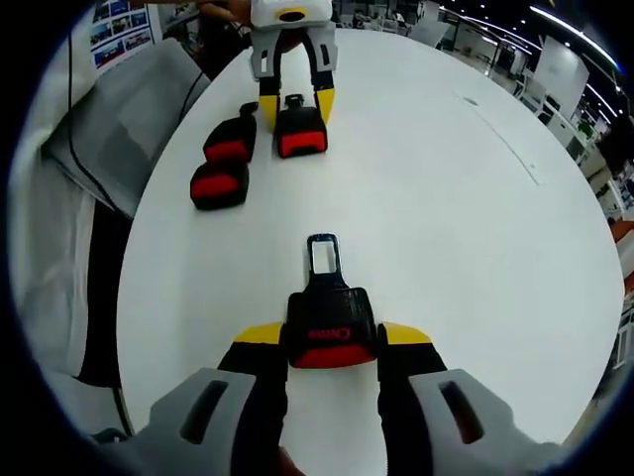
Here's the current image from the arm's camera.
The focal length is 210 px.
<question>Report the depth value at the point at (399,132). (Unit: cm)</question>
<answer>Its depth is about 24.0 cm.</answer>
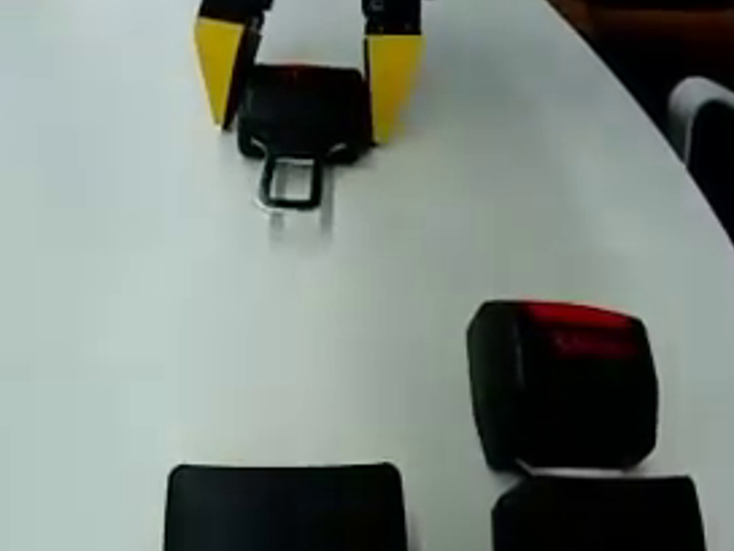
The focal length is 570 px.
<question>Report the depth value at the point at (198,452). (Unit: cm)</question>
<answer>Its depth is about 14.3 cm.</answer>
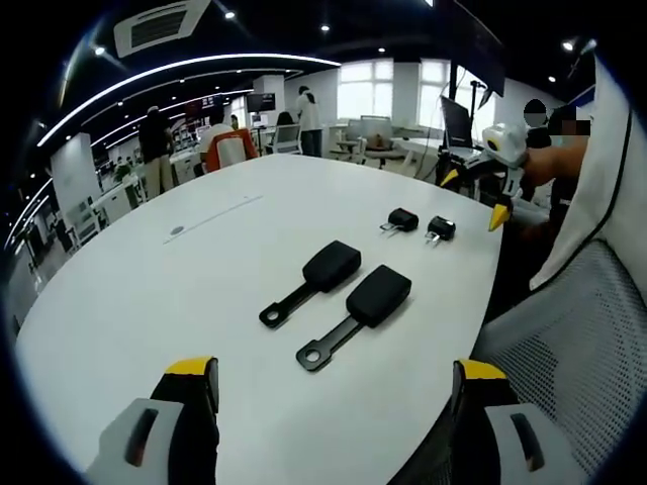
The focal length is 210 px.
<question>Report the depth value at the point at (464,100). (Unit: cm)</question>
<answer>Its depth is about 232.3 cm.</answer>
